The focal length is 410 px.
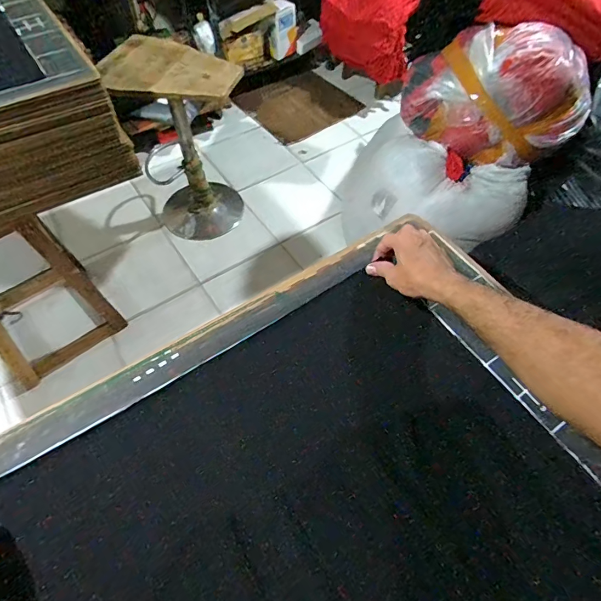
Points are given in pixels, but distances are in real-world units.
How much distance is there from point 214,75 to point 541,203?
1156 millimetres

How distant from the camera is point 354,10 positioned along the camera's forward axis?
218.3 cm

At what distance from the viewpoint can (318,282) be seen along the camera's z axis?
23.06 inches

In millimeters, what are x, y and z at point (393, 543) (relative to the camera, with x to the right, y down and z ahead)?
(105, 274, 466)

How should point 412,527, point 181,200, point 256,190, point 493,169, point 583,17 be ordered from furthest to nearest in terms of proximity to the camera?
point 256,190 > point 181,200 > point 493,169 > point 583,17 > point 412,527

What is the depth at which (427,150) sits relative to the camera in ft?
4.114

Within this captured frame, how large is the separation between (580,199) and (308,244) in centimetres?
101.5

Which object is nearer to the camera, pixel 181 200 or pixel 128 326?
pixel 128 326

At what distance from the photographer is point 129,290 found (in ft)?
5.502

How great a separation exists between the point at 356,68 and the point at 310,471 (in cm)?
253.2

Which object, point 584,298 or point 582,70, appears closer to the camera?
point 582,70

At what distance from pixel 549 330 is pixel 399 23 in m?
2.201

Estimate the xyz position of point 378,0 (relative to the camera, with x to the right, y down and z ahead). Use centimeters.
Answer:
(38.5, -148.5, 203.0)

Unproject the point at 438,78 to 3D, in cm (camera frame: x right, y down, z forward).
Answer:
(38.7, -62.3, 115.1)

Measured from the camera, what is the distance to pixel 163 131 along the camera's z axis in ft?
6.727

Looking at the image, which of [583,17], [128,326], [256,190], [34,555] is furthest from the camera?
[256,190]

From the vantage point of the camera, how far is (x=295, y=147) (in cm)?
222.2

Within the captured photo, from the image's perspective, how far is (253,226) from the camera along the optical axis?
1.934 metres

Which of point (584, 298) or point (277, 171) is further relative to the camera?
point (277, 171)

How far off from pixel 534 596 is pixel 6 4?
1.483m

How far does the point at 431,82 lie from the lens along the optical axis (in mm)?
1158

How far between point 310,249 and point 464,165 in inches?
30.87

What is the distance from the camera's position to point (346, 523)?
477 millimetres
